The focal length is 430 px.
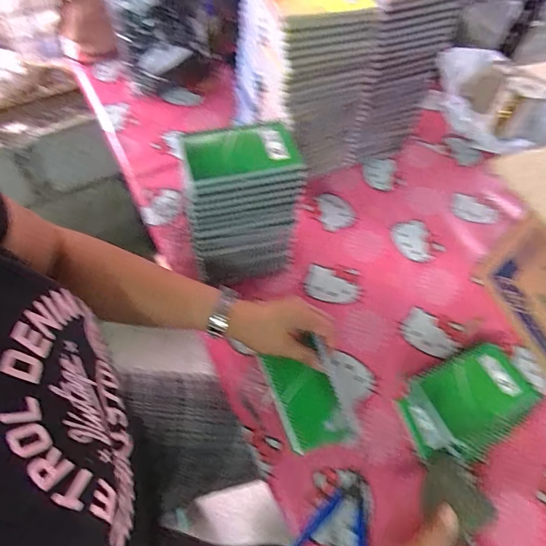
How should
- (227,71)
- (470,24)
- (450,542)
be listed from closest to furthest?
(450,542) < (227,71) < (470,24)

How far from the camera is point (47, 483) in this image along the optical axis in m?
0.25

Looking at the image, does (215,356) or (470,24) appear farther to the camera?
(470,24)

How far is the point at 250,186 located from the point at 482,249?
43.4cm

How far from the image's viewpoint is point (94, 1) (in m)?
0.80

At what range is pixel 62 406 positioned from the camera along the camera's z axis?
291mm

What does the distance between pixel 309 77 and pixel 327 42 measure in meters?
0.05

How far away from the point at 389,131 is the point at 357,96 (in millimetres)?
121

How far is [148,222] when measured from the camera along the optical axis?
701mm

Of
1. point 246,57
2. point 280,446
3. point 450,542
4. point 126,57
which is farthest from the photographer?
point 126,57

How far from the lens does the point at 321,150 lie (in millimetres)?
730

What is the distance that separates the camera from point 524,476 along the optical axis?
52.4cm

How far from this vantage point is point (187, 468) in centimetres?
52.9

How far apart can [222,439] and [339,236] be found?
36.0cm

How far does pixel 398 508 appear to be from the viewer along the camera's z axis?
48.5cm

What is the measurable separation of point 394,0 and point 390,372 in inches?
19.34

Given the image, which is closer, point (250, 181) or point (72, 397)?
point (72, 397)

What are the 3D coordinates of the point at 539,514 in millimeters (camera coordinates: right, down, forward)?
(314, 286, 503)

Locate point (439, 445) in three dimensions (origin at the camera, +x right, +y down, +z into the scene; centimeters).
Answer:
(20.6, 21.3, 52.6)

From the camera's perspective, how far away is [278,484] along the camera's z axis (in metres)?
0.50

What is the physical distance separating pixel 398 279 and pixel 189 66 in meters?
0.55

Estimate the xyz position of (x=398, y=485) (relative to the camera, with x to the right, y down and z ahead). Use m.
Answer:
(0.148, 0.251, 0.502)

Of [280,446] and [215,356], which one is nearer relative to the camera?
[280,446]
